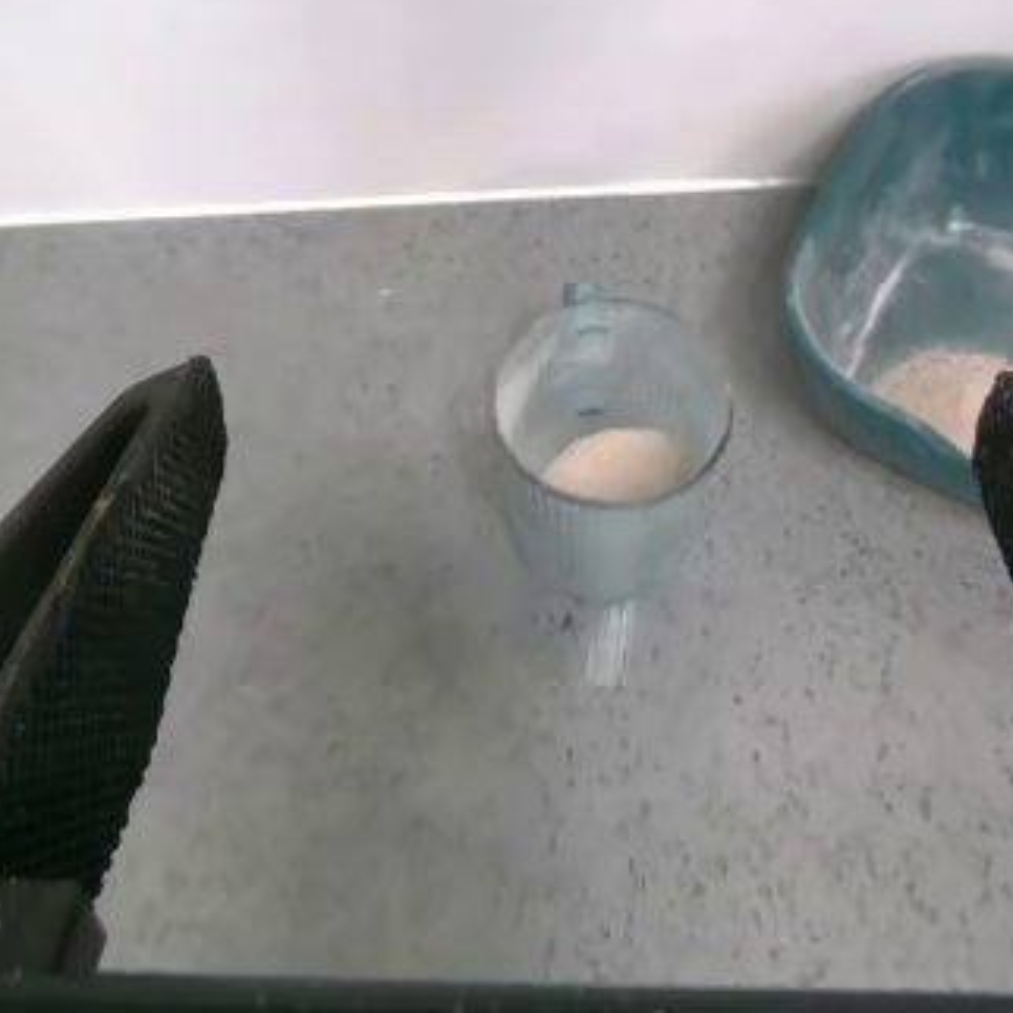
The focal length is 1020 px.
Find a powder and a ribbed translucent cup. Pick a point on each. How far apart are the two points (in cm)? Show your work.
Powder: at (939, 382), depth ≈ 47.0 cm
Ribbed translucent cup: at (602, 542), depth ≈ 38.1 cm
Difference in the image plane ≈ 17.7 cm
Depth difference = 47.0 − 38.1 = 8.9 cm
Total distance = √(difference in the image plane² + depth difference²) = √(17.7² + 8.9²) = 19.8 cm
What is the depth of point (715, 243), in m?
0.52
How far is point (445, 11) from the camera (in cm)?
45.3
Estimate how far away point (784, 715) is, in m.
0.40
